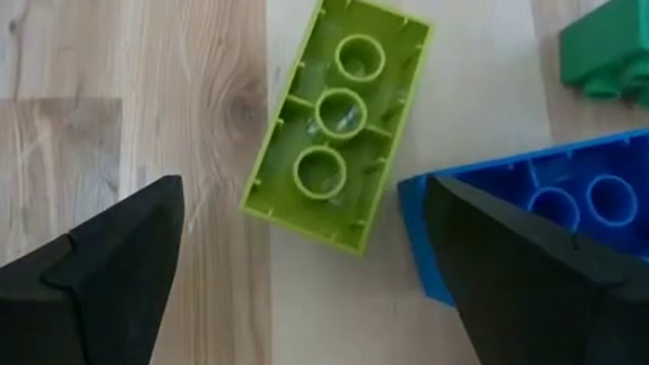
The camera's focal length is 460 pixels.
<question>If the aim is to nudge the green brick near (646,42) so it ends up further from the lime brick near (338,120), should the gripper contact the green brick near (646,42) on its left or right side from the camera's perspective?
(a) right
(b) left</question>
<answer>b</answer>
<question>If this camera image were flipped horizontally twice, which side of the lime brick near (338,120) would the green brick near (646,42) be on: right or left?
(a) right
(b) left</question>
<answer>a</answer>
